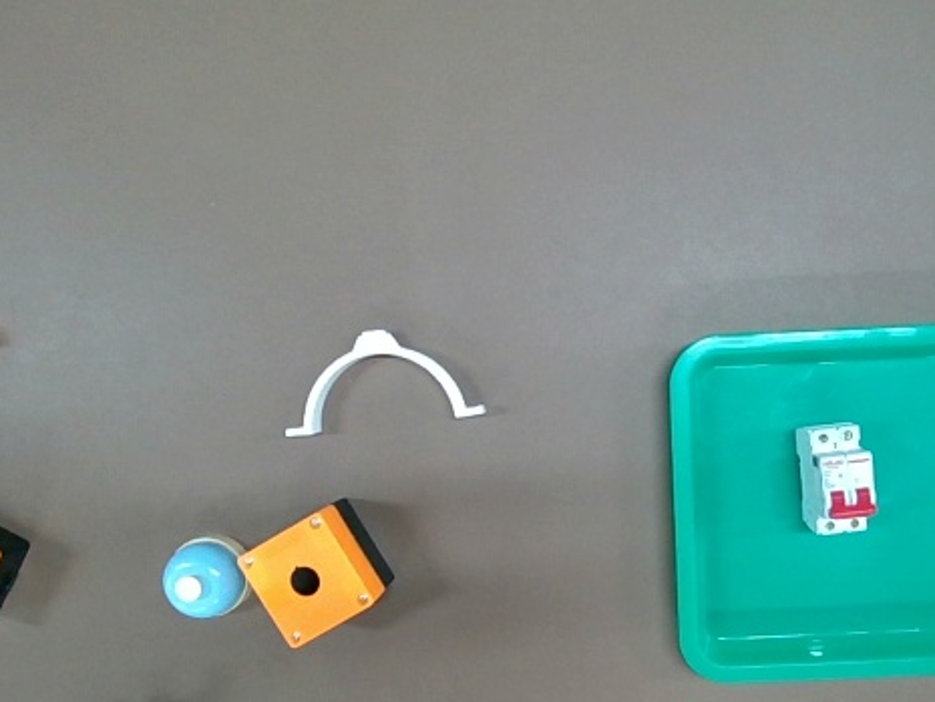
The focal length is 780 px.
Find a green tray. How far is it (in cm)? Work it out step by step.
Pixel: (734, 568)
Opposite edges: (896, 327), (910, 674)
Span in pixels = √((910 - 896)² + (674 - 327)²) = 347 px
Real span ≈ 26.2 cm
Depth = focal length · real span / span in pixels = 780 · 26.2 / 347 = 58.9 cm
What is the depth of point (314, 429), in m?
0.59
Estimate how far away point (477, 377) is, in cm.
59.7
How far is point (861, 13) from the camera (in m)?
0.56
